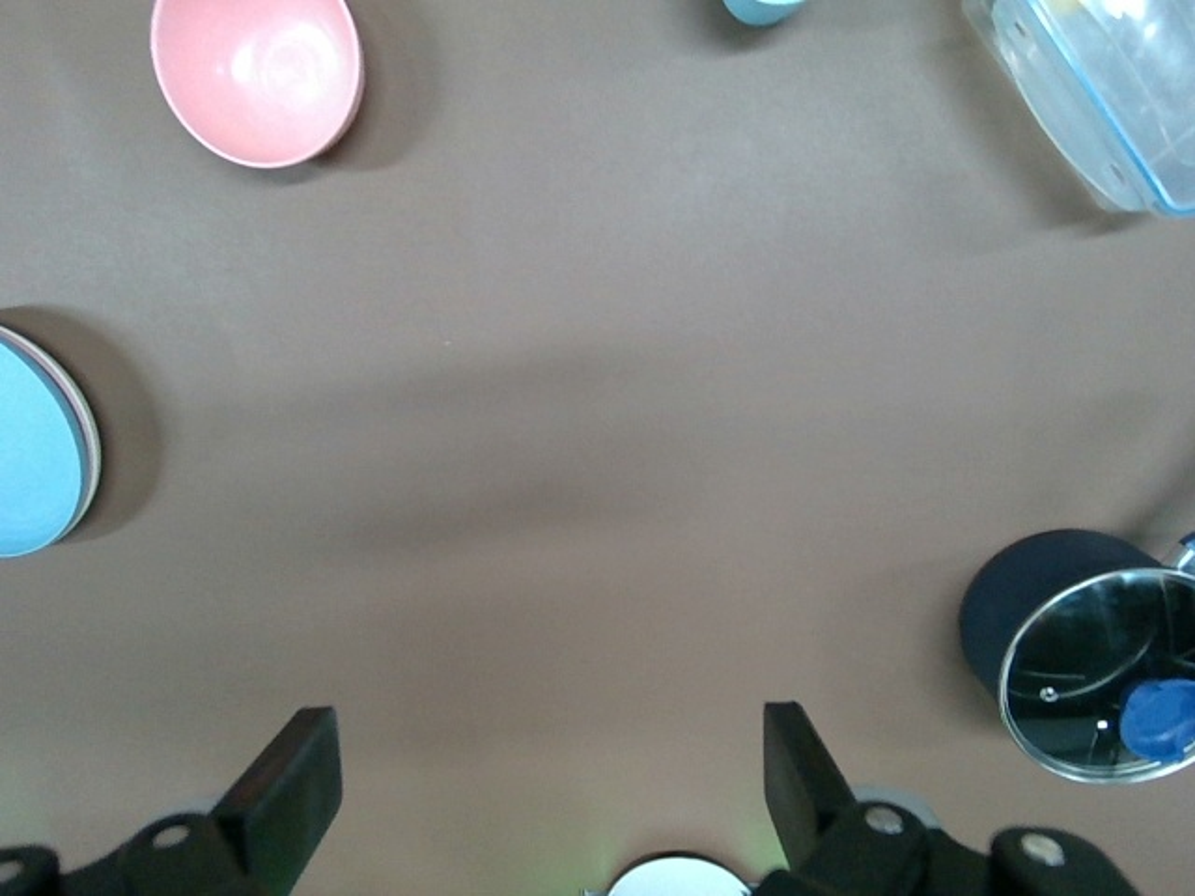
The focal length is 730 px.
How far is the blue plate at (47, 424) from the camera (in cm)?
58.6
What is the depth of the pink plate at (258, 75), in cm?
47.6
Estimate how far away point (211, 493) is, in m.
0.602
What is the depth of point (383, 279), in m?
0.546
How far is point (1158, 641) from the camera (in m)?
0.518
